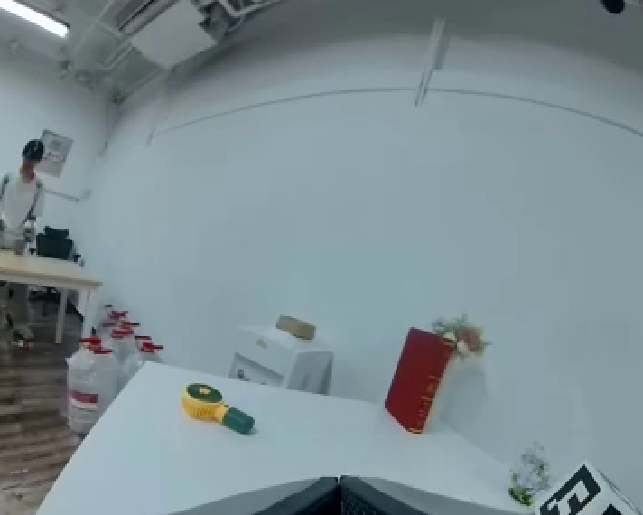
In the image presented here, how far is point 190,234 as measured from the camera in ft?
6.070

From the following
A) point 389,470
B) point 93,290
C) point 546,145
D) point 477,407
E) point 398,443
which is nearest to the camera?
point 389,470

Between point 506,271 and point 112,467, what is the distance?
118.0 centimetres

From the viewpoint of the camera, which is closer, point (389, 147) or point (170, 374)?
point (170, 374)

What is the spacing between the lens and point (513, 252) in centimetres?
90.2

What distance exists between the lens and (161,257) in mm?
1985

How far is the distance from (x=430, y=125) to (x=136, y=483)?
59.46 inches

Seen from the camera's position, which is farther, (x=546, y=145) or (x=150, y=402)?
(x=546, y=145)

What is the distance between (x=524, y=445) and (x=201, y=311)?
70.27 inches

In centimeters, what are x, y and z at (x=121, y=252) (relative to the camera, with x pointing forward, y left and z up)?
(241.3, 191.7, 14.7)

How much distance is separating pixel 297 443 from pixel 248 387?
0.823 ft

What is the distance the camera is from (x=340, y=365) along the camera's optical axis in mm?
1090

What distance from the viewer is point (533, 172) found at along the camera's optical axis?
3.110ft

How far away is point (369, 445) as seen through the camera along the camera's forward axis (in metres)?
0.483

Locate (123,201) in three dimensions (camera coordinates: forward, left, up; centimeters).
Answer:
(266.4, 206.0, 68.7)

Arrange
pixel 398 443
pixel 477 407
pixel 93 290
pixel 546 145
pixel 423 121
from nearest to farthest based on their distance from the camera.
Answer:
pixel 398 443
pixel 477 407
pixel 546 145
pixel 423 121
pixel 93 290

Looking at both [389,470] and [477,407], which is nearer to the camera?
[389,470]

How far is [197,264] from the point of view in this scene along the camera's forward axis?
1.731 metres

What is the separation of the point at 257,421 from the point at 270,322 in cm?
86.8

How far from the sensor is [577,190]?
848 mm

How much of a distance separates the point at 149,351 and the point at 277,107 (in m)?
1.682

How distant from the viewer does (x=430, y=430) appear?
2.126ft

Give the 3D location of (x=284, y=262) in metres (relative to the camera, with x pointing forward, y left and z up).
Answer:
(1.382, 0.184, -0.024)
